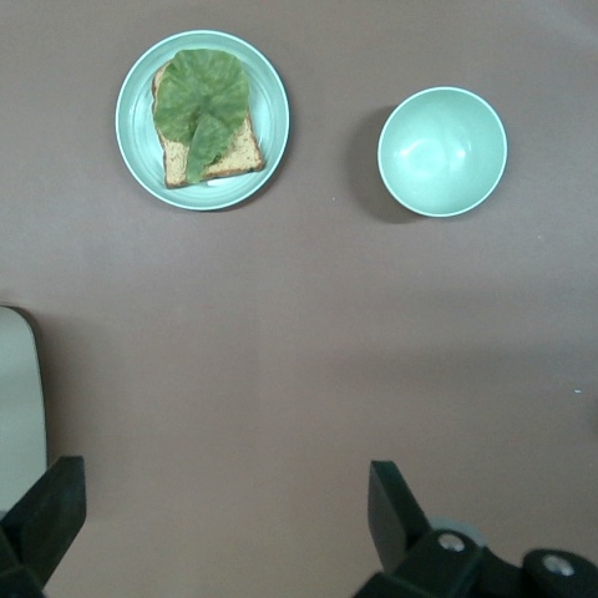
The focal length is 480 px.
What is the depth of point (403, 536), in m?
0.115
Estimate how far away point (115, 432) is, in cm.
61.8
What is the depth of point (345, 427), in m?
0.601
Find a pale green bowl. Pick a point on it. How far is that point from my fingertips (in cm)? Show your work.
Where the fingertips would meet: pixel (227, 486), depth ≈ 16.4 cm
Pale green bowl: pixel (444, 140), depth ≈ 54.6 cm
Forward = object depth - fingertip depth = 54.6 - 16.4 = 38.2 cm
Right of the fingertips ≈ 22.2 cm
Down from the fingertips ≈ -24.9 cm
Distance = sqrt(forward^2 + right^2 + down^2) = sqrt(38.2^2 + 22.2^2 + (-24.9)^2) = 50.7 cm
